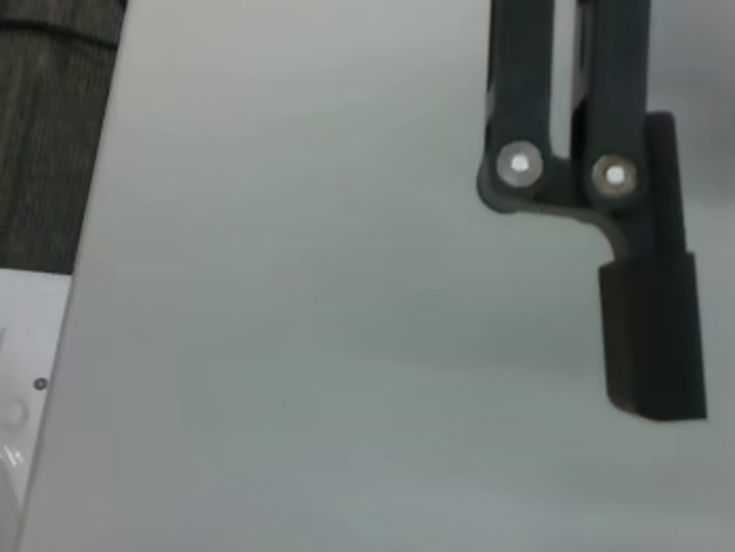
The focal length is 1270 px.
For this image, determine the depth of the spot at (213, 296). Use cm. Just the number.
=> 23.2
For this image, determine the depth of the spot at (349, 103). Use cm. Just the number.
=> 24.0
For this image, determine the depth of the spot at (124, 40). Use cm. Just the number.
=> 25.2
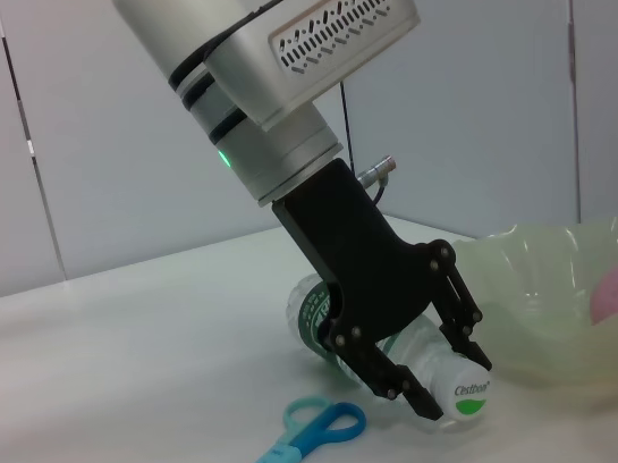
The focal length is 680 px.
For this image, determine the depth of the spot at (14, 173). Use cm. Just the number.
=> 78.8
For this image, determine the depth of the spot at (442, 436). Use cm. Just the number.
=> 38.9
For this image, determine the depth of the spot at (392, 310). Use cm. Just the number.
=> 35.5
